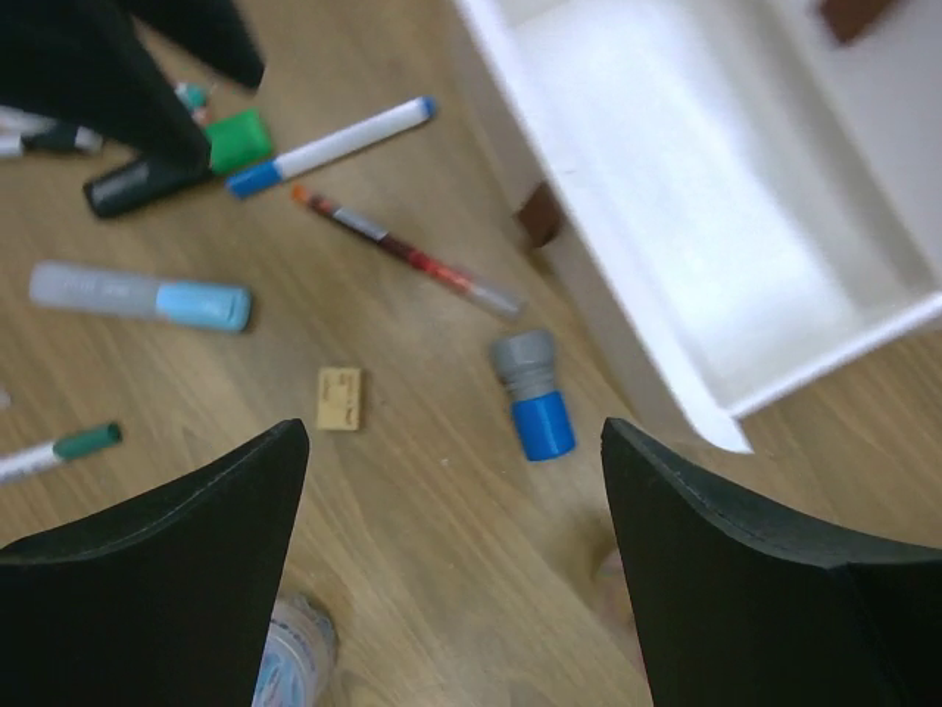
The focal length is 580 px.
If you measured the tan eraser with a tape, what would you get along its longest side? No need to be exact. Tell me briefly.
Probably 32 millimeters.
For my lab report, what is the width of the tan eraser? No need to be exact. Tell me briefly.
The tan eraser: about 22 millimeters.
